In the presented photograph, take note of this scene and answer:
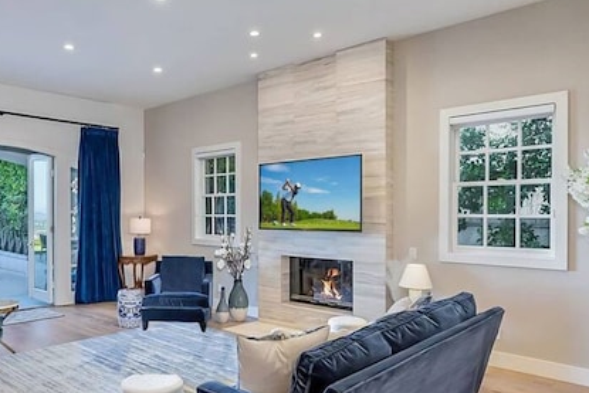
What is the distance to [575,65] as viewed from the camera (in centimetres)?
417

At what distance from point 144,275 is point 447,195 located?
487 cm

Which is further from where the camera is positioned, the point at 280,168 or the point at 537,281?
the point at 280,168

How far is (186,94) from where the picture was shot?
6.99m

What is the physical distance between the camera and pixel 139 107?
7742 millimetres

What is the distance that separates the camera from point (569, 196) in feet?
13.6

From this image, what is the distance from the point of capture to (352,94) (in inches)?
204

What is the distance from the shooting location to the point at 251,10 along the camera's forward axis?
419cm

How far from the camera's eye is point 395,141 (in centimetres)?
504

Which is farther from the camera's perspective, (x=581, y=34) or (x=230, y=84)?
(x=230, y=84)

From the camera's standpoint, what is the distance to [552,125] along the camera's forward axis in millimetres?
4280

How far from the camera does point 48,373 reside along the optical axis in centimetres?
378

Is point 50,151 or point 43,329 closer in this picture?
point 43,329

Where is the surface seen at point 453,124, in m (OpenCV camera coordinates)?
(1.48, -0.67, 4.76)

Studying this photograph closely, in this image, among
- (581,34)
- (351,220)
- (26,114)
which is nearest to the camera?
(581,34)

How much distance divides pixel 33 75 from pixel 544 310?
615 cm

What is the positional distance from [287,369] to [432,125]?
3393mm

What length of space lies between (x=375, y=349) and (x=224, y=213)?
194 inches

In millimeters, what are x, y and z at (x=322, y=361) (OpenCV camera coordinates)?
(109, 661, 1901)

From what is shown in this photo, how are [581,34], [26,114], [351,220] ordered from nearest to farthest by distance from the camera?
[581,34] < [351,220] < [26,114]

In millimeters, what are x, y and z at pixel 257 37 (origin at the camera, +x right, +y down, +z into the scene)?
(-385, -1576, 4823)

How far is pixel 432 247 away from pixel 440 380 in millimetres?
2370

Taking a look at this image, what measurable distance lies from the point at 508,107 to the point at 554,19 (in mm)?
751
